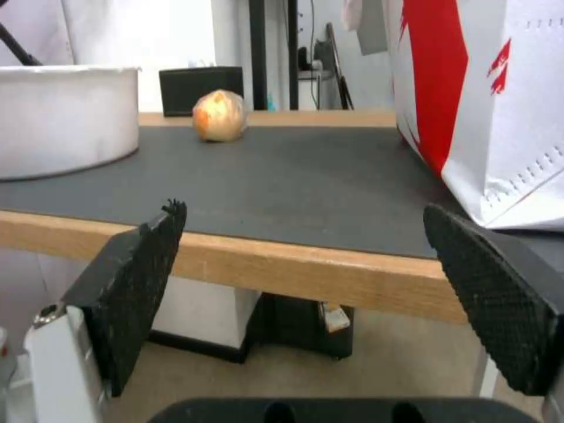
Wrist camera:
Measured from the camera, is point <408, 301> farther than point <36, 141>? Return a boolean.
False
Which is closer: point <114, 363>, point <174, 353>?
Point <114, 363>
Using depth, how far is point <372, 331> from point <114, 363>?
51.7 inches
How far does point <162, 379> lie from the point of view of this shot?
45.1 inches
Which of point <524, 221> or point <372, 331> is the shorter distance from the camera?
Point <524, 221>
